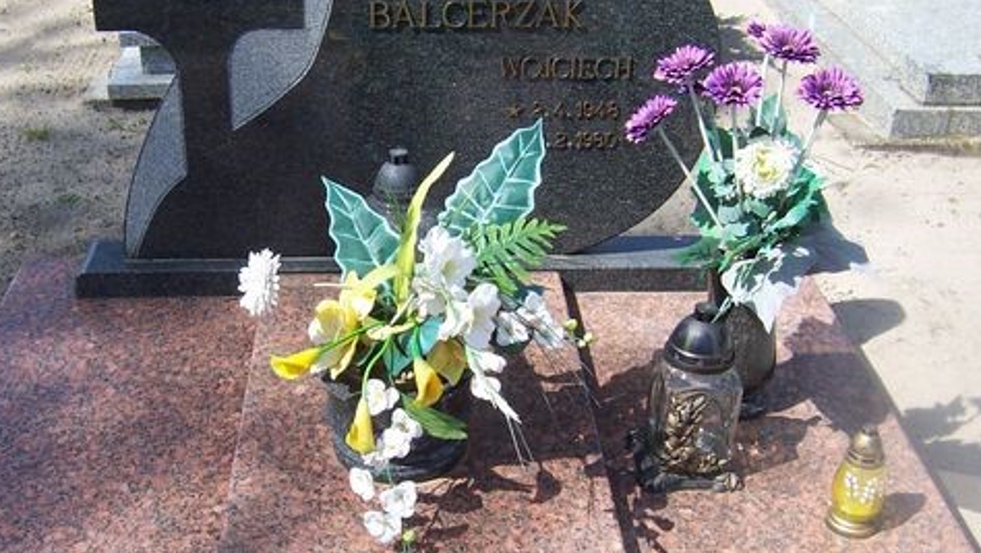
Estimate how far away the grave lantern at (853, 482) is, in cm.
167.9
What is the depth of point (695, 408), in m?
1.71
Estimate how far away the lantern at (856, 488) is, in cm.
167.9
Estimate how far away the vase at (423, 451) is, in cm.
192.1
